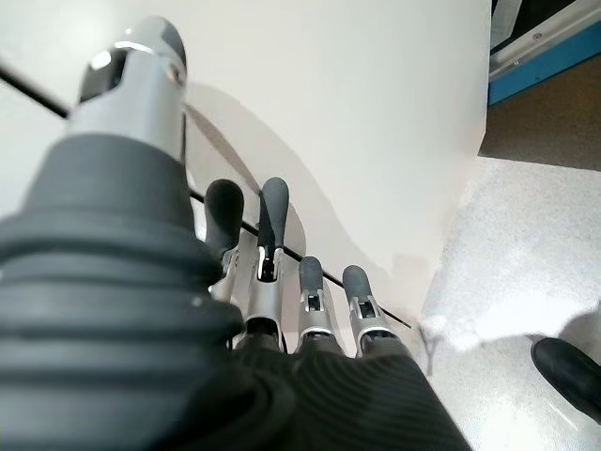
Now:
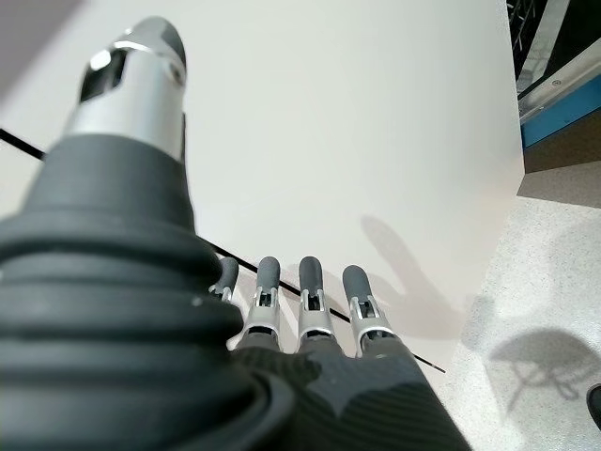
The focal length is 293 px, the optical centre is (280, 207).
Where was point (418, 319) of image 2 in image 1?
[396, 280]
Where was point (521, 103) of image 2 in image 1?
[490, 56]
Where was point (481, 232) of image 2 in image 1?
[449, 190]
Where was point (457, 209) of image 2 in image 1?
[434, 164]
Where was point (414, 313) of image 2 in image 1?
[393, 274]
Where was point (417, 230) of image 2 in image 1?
[402, 185]
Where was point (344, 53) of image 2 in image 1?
out of view
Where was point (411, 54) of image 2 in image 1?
out of view
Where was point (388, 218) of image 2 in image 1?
[378, 169]
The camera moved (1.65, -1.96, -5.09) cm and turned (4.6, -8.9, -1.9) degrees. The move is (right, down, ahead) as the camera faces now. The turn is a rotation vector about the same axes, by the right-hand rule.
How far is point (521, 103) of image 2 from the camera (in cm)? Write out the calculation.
In image 1: (490, 56)
Lens distortion: too large to triangulate
Estimated depth ≈ 45.5 cm
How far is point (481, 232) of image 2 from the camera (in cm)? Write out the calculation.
In image 1: (449, 190)
Lens distortion: too large to triangulate
Estimated depth ≈ 46.1 cm
